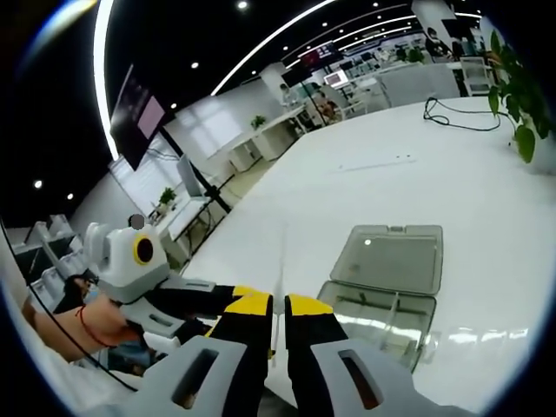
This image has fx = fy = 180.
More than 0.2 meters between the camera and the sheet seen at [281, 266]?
Yes
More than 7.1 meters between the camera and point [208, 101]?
No
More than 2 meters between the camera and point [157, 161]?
Yes
